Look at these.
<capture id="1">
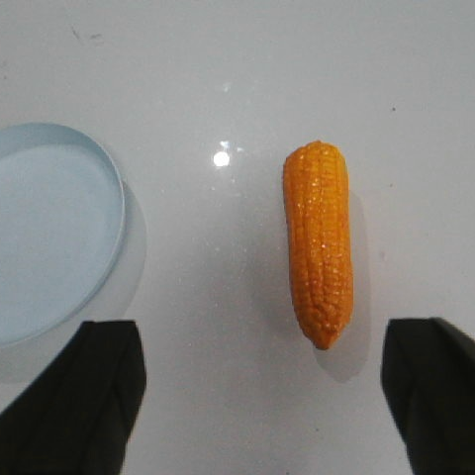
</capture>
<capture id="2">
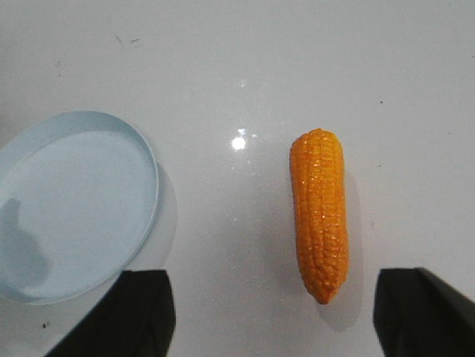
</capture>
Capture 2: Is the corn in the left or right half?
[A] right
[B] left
[A]
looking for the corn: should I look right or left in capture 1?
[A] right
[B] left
[A]
